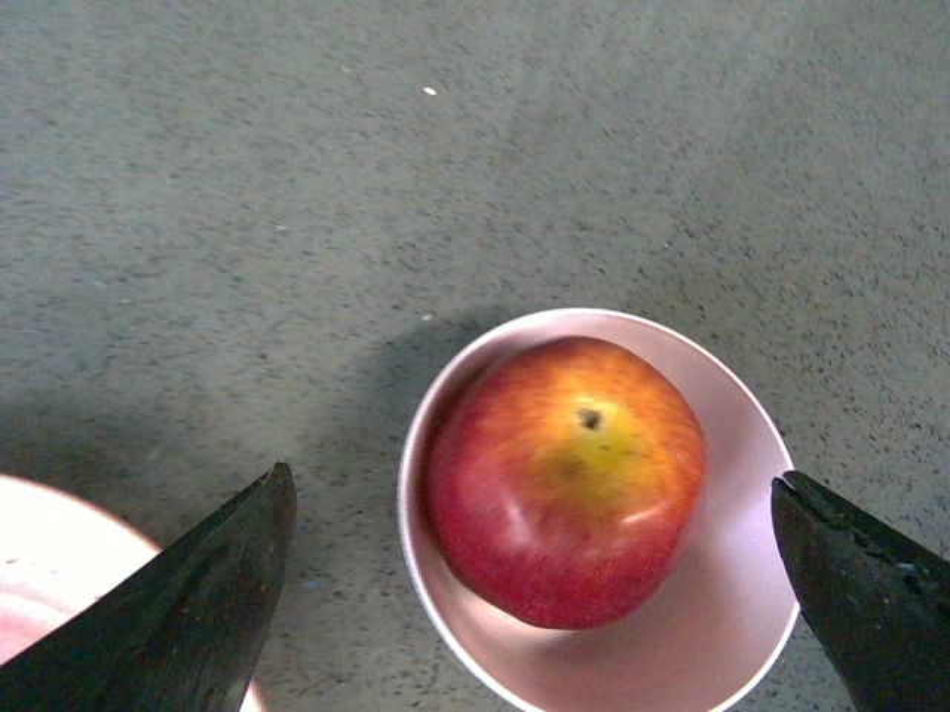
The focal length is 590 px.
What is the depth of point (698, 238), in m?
0.274
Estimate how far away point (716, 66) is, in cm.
33.1
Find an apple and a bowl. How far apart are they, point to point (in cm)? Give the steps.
Apple: at (566, 466), depth ≈ 14.1 cm
Bowl: at (707, 637), depth ≈ 16.0 cm
Difference in the image plane ≈ 6.5 cm
Depth difference = 16.0 − 14.1 = 1.9 cm
Total distance = √(difference in the image plane² + depth difference²) = √(6.5² + 1.9²) = 6.8 cm
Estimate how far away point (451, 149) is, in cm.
27.6
